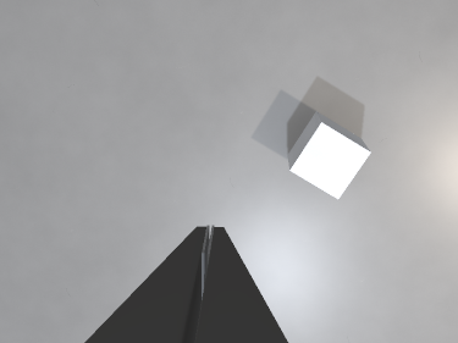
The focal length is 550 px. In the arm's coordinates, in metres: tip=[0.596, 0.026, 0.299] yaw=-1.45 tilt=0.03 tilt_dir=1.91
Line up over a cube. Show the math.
Cube: pixel (328, 155)
Where the gripper would land: (243, 103)
Error right in the picture ≈ 0.060 m
Error up in the picture ≈ -0.027 m
Picture right, in the arm's axes = (cos(yaw), sin(yaw)) = (cos(-1.45), sin(-1.45)) = (0.121, -0.993)
Picture up, in the arm's axes = (-sin(yaw), cos(yaw)) = (0.993, 0.121)
Move = error right × picture right + error up × picture up = 0.060 × (0.121, -0.993) + (-0.027) × (0.993, 0.121) = (-0.020, -0.063) m
New position = tip + move = (0.596, 0.026) + (-0.020, -0.063) = (0.576, -0.037) m
Length of the move = √((-0.020)² + (-0.063)²) = 0.066 m
Lined up to begin with (within 0.02 m)? 0.066 ≥ 0.02, so no
